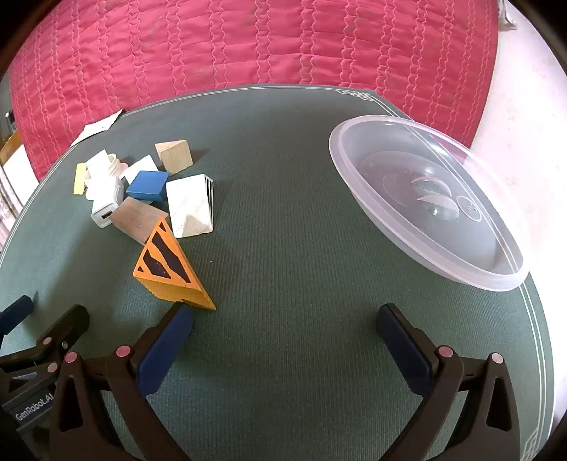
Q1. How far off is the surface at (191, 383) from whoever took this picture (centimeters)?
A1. 8.8 cm

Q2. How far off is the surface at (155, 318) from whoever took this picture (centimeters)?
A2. 10.7 cm

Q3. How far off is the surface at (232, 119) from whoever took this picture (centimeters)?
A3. 27.1 cm

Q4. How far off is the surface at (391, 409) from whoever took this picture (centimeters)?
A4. 7.8 cm

